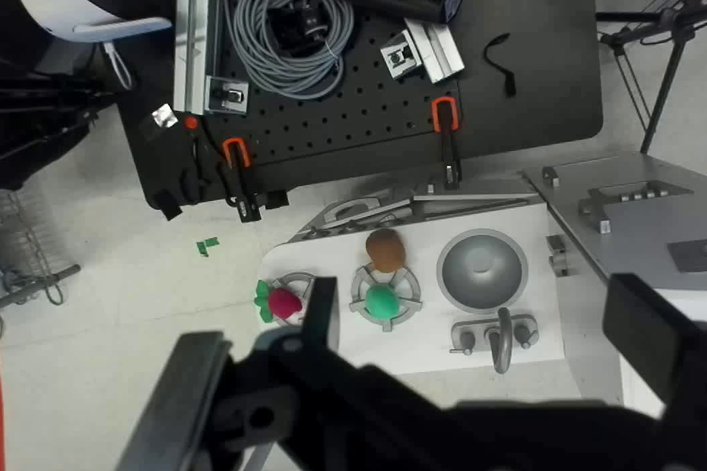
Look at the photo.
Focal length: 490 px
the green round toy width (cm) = 5.8
